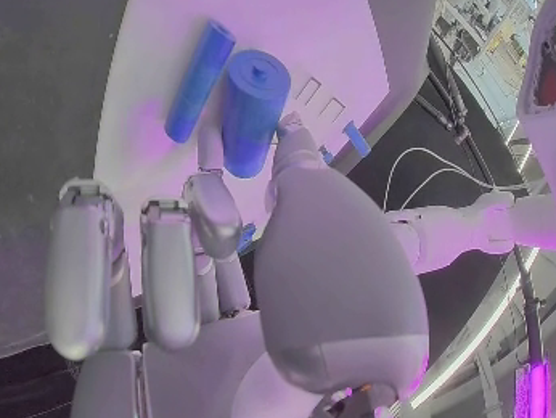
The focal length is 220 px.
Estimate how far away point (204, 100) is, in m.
0.095
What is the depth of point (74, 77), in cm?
6.6
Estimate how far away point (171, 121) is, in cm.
9.9
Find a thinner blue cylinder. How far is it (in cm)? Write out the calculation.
Position in the image: (196, 81)
Endpoints: (172, 138), (223, 27)
Size in pixels = √((223 - 172)² + (138 - 27)²) = 122 px
Real size ≈ 4.9 cm
Depth = focal length × real size / size in pixels = 220 × 4.9 / 122 = 8.8 cm
